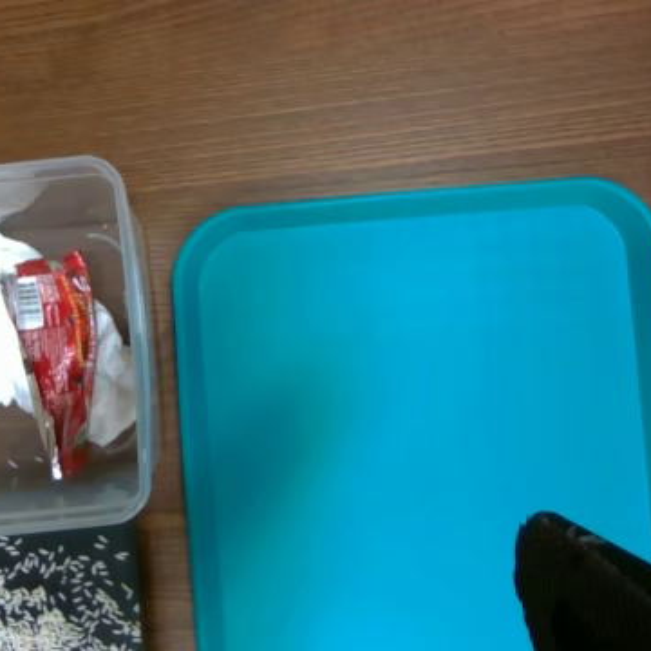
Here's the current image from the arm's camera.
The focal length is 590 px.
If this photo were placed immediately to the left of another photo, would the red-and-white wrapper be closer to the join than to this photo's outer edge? no
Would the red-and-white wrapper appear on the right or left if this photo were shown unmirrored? left
